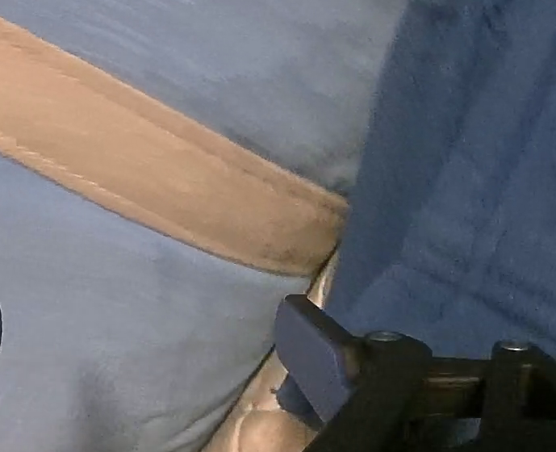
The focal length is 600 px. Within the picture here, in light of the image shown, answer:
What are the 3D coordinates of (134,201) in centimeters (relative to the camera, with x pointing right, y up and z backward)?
(-4.3, 0.7, -17.4)

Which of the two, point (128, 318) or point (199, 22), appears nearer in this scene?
point (199, 22)

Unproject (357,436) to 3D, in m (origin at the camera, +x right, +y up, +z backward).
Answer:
(0.012, -0.028, -0.077)

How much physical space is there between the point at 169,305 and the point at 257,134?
61 mm

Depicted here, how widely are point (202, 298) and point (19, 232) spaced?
0.205 ft

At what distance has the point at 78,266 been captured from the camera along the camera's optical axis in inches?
6.88

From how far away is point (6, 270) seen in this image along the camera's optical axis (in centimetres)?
17.0

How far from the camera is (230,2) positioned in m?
0.16

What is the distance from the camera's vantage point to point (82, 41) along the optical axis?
0.16 metres

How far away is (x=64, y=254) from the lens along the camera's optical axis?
173 mm

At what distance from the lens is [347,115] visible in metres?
0.19

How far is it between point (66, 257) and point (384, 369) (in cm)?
11.3

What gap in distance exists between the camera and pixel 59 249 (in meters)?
0.17

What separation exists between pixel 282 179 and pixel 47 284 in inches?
3.17

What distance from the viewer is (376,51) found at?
0.599 feet

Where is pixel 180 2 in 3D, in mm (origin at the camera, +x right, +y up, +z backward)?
(-26, 63, -158)

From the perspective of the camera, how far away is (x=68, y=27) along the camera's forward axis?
0.15 metres

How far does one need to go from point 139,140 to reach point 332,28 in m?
0.07

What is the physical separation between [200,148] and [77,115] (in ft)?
0.12
